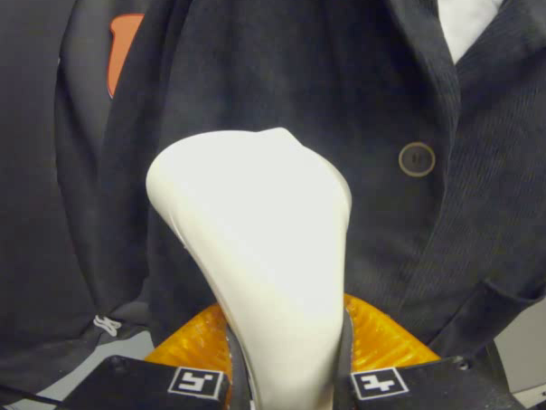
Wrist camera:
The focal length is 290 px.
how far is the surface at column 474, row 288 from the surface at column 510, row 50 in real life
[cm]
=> 17.8
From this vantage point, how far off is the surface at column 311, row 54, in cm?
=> 13.6
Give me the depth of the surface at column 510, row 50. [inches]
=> 3.7
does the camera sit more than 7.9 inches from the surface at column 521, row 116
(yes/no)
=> No.
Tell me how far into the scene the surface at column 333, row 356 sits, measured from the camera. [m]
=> 0.096
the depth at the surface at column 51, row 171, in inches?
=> 24.9
